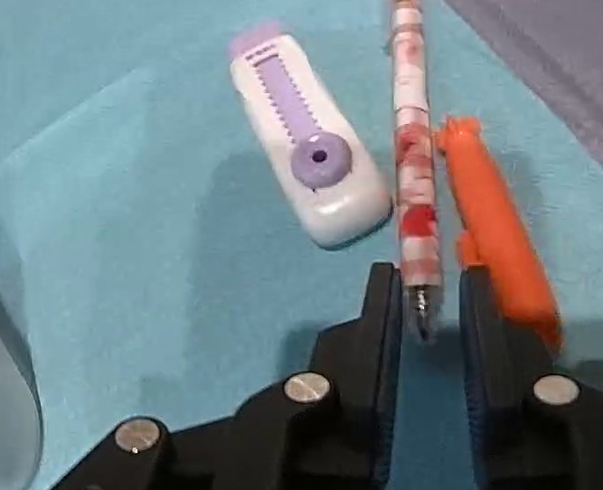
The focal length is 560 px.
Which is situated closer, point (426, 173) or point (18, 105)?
point (426, 173)

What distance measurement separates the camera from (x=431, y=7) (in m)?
0.170

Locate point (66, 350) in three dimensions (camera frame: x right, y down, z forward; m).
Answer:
(-0.071, 0.033, 0.154)

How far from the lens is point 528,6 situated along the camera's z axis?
16.0 centimetres

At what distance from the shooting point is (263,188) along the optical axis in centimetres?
15.8

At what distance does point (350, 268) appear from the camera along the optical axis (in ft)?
0.462

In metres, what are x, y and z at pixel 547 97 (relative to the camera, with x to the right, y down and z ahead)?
(0.071, -0.042, 0.145)

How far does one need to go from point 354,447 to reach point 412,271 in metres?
0.058

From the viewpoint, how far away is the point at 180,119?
177 mm

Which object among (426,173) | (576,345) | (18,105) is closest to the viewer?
(576,345)

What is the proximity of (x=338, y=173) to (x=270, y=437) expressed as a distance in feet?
0.244

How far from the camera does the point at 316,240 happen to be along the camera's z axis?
0.140 m

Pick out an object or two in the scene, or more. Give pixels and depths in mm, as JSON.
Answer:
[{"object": "teal cloth", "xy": [116, 186], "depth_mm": 172}, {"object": "chunky rounded white-and-lilac slider case", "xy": [306, 141], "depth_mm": 140}, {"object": "slim pen", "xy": [411, 114], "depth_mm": 145}]

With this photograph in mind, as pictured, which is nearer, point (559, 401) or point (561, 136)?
point (559, 401)

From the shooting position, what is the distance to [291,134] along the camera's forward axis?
0.471 feet

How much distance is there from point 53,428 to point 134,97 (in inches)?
4.46

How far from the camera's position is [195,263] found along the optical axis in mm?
154

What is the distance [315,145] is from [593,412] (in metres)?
0.093
